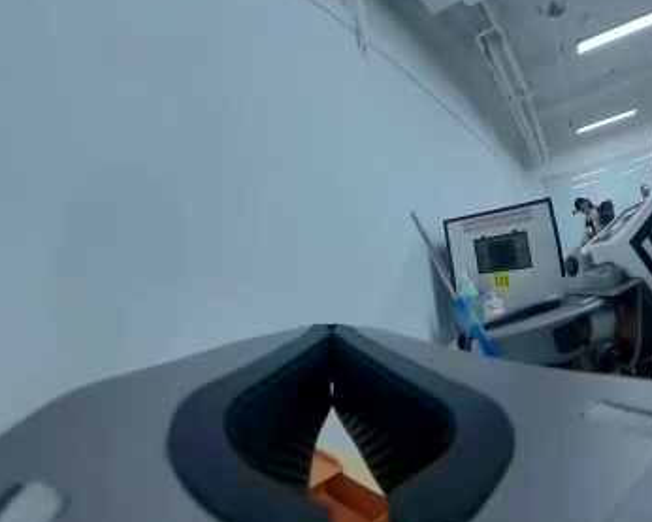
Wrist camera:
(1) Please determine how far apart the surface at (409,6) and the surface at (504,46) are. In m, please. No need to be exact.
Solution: The surface at (409,6) and the surface at (504,46) sit about 1.0 m from each other.
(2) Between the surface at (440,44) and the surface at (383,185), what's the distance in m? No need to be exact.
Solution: distance from the surface at (440,44) to the surface at (383,185) is roughly 2.5 m
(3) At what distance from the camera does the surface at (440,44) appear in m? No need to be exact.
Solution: The camera sees the surface at (440,44) at a depth of 2.3 m.
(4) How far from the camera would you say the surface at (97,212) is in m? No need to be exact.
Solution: From where the picture was taken, the surface at (97,212) is about 0.4 m away.
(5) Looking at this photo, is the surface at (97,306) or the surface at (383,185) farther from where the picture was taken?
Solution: Comparing the surface at (97,306) with the surface at (383,185), the object at greater depth is the surface at (383,185).
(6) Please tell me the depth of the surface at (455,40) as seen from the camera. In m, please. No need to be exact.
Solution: Relative to the camera, the surface at (455,40) sits at a depth of 2.5 m.
